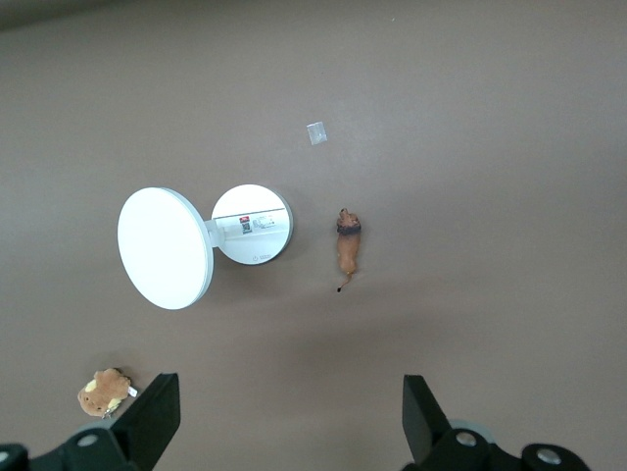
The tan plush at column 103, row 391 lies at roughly 0.601 m from the camera.
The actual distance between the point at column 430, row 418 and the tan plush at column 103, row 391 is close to 0.641 m.
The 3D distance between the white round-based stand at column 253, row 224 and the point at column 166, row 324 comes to 0.226 m.
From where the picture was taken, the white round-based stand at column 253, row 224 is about 0.556 m away.
